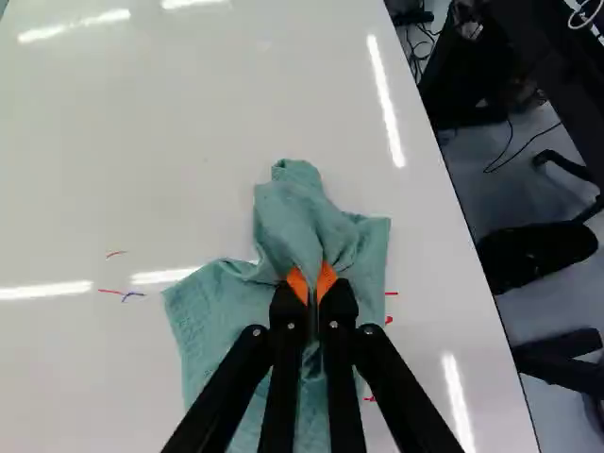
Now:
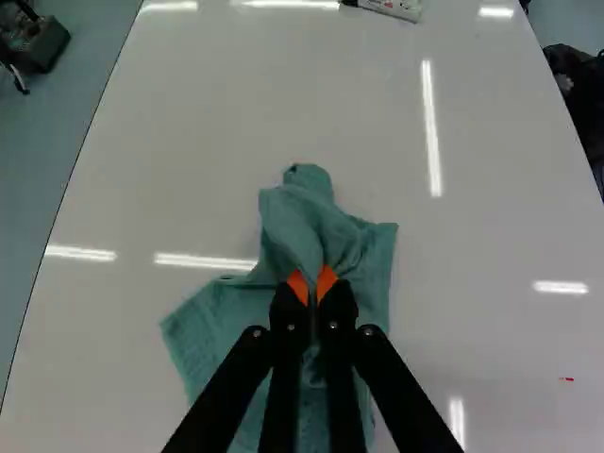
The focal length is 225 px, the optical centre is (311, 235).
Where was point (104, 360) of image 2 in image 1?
out of view
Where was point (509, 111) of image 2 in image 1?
[340, 56]
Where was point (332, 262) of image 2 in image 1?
moved
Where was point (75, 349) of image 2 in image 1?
out of view
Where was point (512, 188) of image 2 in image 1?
[340, 128]
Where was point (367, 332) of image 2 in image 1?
on the gripper
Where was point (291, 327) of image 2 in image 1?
on the gripper
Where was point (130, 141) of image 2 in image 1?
out of view
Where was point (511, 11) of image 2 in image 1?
out of view
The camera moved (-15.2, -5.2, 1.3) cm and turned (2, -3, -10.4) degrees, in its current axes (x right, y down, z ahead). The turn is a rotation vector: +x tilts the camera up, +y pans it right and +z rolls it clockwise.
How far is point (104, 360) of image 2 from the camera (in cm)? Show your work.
In image 1: out of view, so can't triangulate
Depth ≈ 19.3 cm
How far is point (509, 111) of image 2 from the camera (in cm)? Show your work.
In image 1: (340, 56)
Lens distortion: small
With the camera's turn undone = (340, 56) rotated by (-2, 3, 10.4) degrees = (382, 75)
Disparity in x = 382 - 509 = -127 px
Pixels from centre = 382 - 311 = 71 px
Depth = (focal length * move right - pixels from centre * move ahead) / disparity = (225 * (-15.2) - 71 * 1.3) / (-127) = (-3420 - 92.3) / (-127) = -3512.3 / (-127) = 27.7 cm
